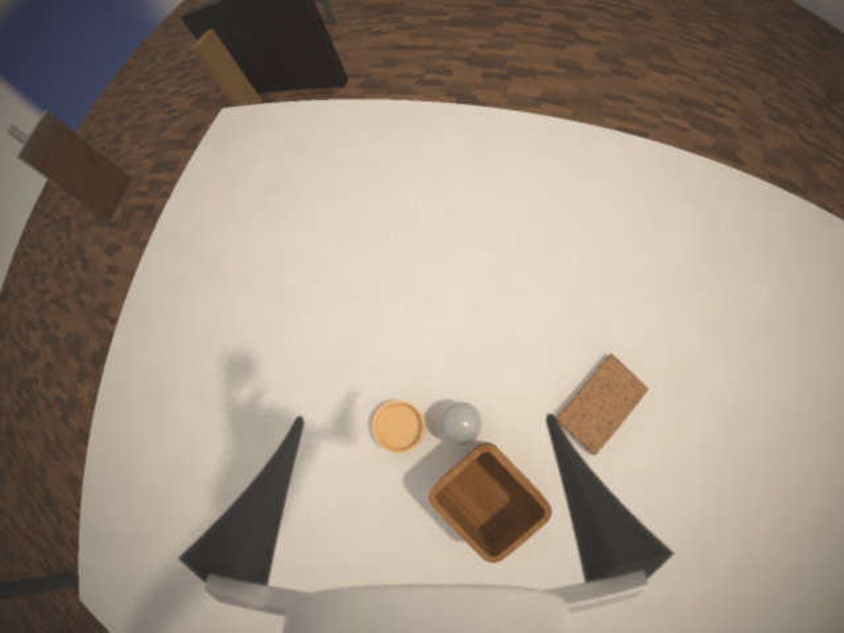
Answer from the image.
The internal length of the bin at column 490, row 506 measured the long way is 3.2 inches.
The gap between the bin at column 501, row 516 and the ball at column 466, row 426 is 0.3 inches.
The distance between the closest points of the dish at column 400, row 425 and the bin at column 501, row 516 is 1.6 inches.
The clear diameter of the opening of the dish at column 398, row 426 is 2.0 inches.
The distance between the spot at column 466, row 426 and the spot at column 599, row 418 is 5.4 inches.
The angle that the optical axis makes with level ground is 71 deg.
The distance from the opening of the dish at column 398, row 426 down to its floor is 0.4 inches.
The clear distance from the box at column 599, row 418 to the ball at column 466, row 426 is 2.9 inches.
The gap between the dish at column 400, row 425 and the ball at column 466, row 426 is 0.6 inches.
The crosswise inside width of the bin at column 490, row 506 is 2.6 inches.
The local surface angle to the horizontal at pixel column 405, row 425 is 0 deg.
